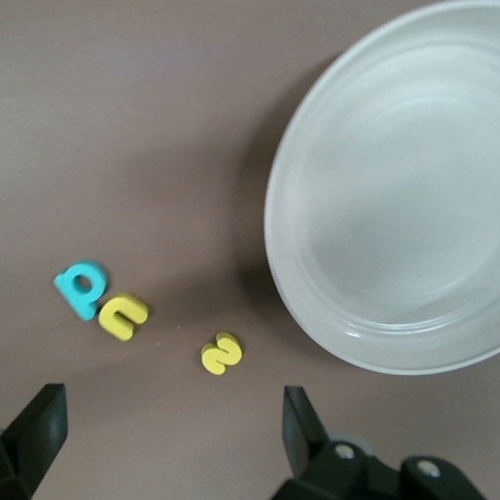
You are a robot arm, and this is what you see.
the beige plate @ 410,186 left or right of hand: right
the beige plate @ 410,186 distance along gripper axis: 7 centimetres
